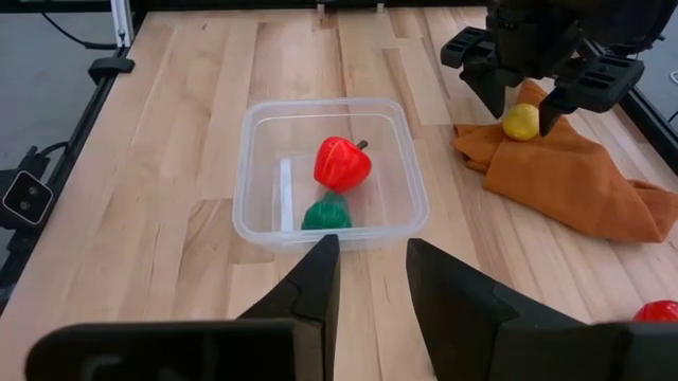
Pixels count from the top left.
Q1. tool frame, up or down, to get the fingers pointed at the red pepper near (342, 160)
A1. down

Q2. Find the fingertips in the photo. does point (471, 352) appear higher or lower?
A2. Lower

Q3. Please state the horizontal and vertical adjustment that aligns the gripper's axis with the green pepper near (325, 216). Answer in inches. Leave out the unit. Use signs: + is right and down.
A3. -0.9, 2.9

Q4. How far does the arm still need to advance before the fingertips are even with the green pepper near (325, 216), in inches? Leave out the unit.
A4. 7.6

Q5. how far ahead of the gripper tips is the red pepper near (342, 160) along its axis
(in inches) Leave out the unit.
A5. 9.7

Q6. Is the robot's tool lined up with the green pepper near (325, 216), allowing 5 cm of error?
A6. Nope

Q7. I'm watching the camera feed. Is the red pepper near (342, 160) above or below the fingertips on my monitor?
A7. Above

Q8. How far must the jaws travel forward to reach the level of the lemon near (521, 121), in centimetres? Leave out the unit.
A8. 32.2

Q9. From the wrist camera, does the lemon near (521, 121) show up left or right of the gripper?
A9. right

